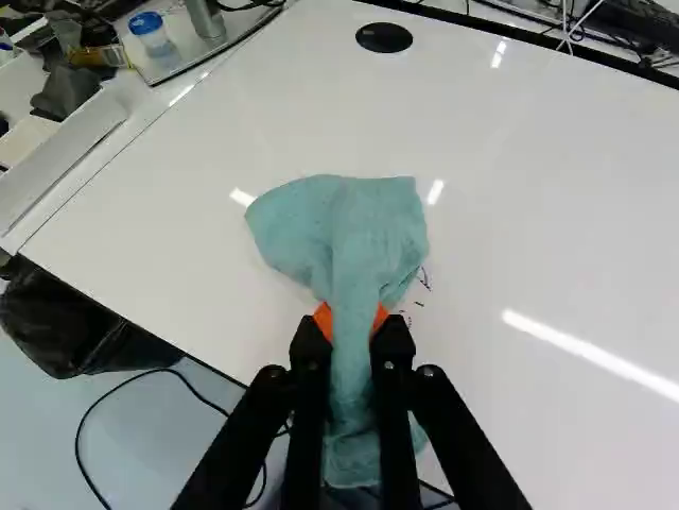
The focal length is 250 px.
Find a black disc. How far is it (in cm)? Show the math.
Location: (382, 37)
Edge pixels: (355, 37), (412, 37)
Size in pixels = 412 - 355 = 57 px
Physical size ~ 8.8 cm
Distance from the camera = focal length * physical size / size in pixels = 250 * 8.8 / 57 = 38.6 cm
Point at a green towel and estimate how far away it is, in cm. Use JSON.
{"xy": [346, 230], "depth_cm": 16.0}
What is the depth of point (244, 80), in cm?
34.5
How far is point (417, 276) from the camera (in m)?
0.226
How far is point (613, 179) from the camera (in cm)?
27.5
